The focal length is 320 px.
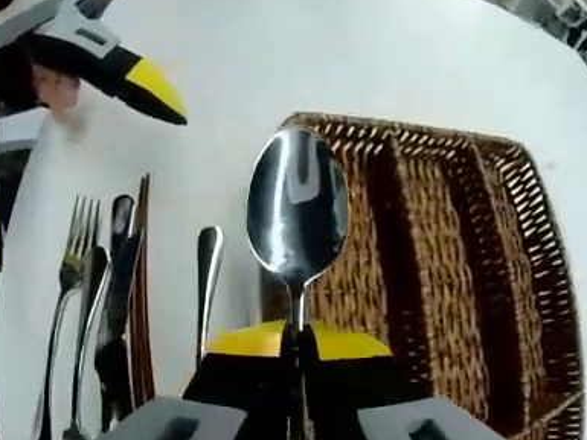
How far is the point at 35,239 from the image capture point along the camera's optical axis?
160 millimetres

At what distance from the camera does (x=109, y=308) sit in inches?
6.20

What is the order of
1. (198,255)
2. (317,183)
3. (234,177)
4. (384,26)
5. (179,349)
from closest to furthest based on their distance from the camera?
(317,183) < (179,349) < (198,255) < (234,177) < (384,26)

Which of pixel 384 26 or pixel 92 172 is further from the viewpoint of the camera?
pixel 384 26

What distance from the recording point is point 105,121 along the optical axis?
203 mm

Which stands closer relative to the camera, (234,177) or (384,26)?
(234,177)

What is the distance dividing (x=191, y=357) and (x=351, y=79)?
25.2 cm

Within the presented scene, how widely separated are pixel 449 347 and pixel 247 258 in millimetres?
141

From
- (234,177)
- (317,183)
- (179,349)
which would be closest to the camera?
(317,183)

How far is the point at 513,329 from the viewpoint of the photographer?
0.540ft

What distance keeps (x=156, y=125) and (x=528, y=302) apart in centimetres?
31.8

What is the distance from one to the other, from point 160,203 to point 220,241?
45 millimetres

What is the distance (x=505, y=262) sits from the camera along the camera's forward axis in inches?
7.16

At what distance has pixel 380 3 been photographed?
1.142 feet

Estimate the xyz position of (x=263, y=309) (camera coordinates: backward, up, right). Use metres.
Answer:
(-0.177, -0.051, -0.017)

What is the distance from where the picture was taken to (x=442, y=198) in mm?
225

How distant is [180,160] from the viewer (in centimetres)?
20.3

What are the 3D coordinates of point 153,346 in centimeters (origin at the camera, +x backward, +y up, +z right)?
(-15.6, -7.1, -7.6)

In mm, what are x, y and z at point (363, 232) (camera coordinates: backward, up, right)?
(-205, -8, 45)

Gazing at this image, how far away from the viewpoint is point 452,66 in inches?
12.49

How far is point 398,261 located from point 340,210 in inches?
3.29

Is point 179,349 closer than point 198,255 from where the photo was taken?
Yes

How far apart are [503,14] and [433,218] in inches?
23.85
